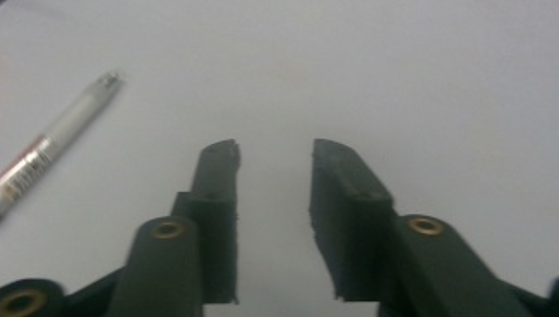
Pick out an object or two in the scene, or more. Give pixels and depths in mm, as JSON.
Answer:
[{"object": "pen", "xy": [6, 182], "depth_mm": 150}]

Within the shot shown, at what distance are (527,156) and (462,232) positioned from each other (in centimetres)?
5.7

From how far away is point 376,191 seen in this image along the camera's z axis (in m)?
0.08

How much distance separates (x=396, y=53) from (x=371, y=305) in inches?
5.72

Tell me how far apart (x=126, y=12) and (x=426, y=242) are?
231 millimetres

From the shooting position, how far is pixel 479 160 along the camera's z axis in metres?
0.18

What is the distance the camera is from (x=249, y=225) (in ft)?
0.50

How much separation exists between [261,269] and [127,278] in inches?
3.46

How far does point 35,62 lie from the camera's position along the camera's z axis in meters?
0.20

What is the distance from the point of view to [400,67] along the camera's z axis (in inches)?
8.45

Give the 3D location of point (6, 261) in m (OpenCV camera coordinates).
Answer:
(-0.107, 0.040, 0.134)

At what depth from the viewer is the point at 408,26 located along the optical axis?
0.24 metres

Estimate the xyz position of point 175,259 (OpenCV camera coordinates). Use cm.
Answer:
(-1.8, 1.8, 6.3)

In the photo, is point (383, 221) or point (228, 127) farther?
point (228, 127)

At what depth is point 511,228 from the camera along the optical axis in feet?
0.52

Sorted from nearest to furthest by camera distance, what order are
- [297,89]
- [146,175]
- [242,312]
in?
[242,312] → [146,175] → [297,89]

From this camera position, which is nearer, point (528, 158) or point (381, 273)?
point (381, 273)

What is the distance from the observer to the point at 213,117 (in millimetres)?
184
